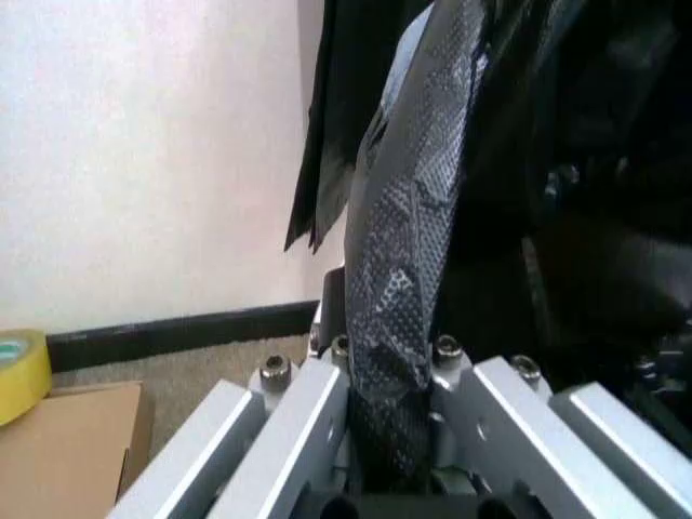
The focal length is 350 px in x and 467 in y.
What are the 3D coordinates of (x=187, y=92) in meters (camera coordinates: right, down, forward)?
(-0.166, -0.136, 0.370)

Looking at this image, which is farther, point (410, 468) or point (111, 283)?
point (111, 283)

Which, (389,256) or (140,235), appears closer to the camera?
(389,256)

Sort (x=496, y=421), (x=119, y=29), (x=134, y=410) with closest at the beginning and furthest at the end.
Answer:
(x=496, y=421), (x=119, y=29), (x=134, y=410)

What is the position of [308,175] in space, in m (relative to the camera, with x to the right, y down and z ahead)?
(-0.032, -0.059, 0.316)

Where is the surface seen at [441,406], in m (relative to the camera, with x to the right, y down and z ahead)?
(0.026, 0.028, 0.093)

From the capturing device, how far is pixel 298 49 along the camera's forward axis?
37.7cm

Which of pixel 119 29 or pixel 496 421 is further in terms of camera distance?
pixel 119 29

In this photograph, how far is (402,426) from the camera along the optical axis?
3.64 inches

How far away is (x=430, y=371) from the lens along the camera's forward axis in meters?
0.094

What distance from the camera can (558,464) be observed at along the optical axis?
0.061 meters

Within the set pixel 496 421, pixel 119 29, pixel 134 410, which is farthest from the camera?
pixel 134 410

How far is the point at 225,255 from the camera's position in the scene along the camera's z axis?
0.478m

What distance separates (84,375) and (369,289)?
56.4cm

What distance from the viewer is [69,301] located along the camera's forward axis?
454 mm

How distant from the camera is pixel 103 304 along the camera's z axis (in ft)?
1.537

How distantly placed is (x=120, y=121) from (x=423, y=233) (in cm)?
39.2

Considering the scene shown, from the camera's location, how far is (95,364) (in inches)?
19.88

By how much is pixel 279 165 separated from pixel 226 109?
7.9cm

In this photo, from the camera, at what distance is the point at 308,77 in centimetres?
39.3

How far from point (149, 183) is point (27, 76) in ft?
0.405

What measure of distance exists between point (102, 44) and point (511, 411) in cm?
41.3

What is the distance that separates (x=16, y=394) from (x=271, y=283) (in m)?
0.304
